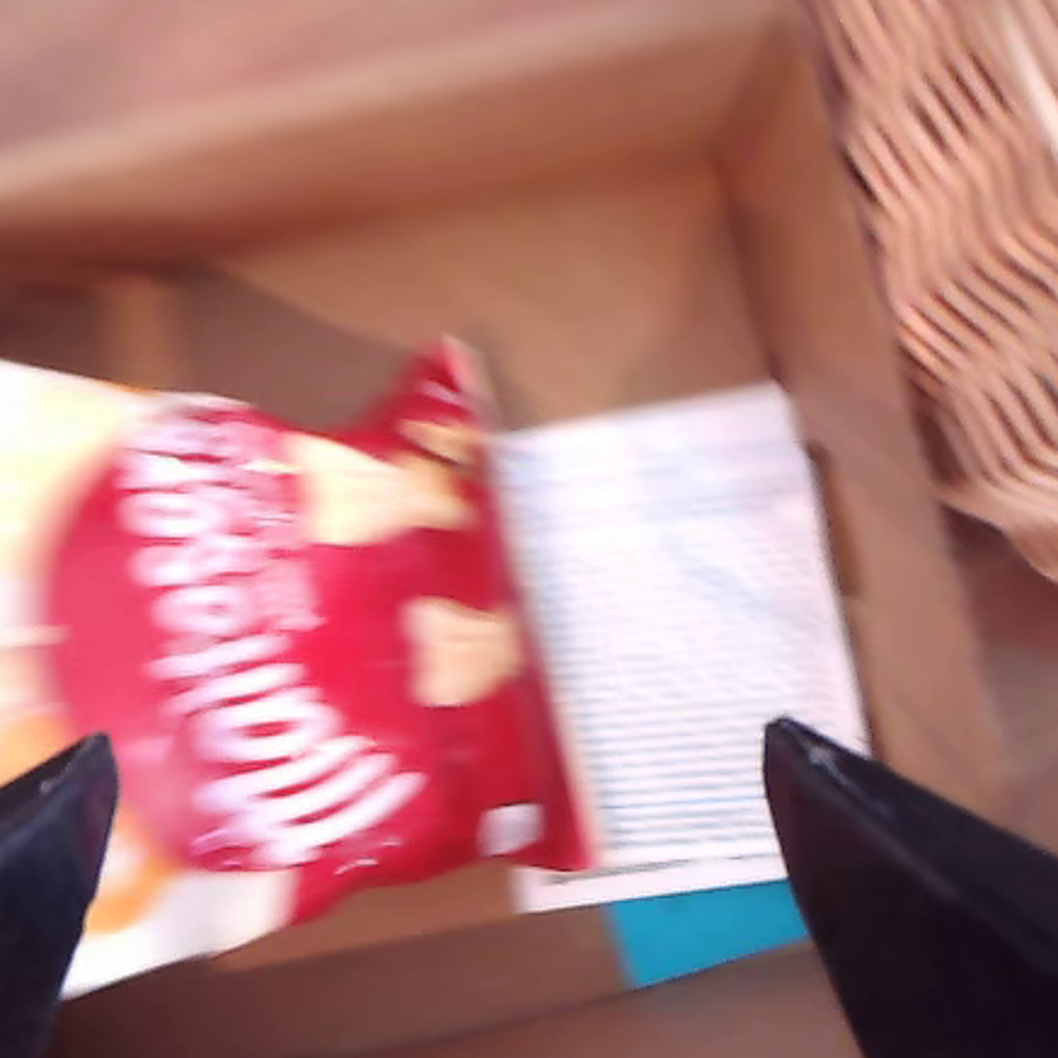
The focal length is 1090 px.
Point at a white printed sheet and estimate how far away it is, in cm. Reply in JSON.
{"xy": [674, 630], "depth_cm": 21.8}
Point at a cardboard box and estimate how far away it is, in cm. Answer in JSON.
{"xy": [625, 243], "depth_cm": 21.8}
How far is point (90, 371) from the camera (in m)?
0.229
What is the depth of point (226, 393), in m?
0.227
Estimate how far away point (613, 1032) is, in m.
0.221
